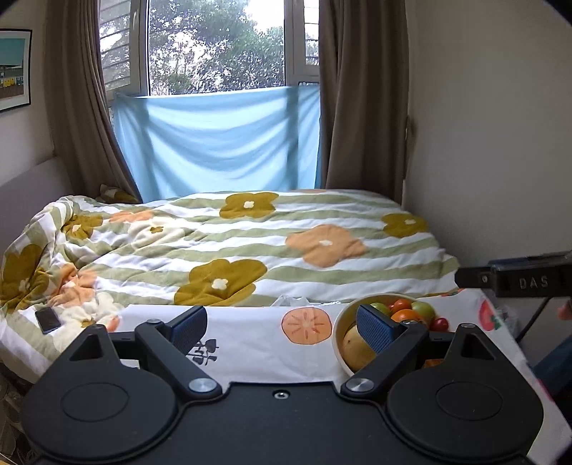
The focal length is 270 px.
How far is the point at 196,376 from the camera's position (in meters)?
0.066

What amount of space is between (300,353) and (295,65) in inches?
61.48

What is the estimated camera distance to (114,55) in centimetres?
111.6

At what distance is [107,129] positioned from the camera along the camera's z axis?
50.12 inches

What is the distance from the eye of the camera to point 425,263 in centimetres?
83.9

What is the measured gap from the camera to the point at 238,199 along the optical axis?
1316mm

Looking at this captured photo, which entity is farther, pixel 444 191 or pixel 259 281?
pixel 444 191

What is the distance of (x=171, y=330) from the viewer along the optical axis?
10.7 cm

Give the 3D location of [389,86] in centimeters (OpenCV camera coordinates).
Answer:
(60.8, -91.9, 122.1)

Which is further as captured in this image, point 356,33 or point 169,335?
point 356,33

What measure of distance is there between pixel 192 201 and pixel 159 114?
0.662 metres

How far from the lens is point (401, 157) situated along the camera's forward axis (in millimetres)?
1393

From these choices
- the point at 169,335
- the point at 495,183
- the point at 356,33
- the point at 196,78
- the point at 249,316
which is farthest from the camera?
the point at 196,78

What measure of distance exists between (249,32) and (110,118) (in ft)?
3.304

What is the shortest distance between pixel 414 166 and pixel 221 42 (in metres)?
1.355

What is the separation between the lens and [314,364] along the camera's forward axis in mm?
364

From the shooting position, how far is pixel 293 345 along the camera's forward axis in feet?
1.297

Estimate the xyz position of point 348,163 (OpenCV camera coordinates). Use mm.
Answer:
(389, -497, 1474)

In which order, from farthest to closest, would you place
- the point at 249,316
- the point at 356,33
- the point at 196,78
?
the point at 196,78
the point at 356,33
the point at 249,316

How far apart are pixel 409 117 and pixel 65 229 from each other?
189.6cm

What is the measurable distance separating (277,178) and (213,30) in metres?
1.073

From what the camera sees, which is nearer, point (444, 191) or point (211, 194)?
point (444, 191)

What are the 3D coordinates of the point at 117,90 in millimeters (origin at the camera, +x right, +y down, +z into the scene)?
(-1048, -1009, 1241)
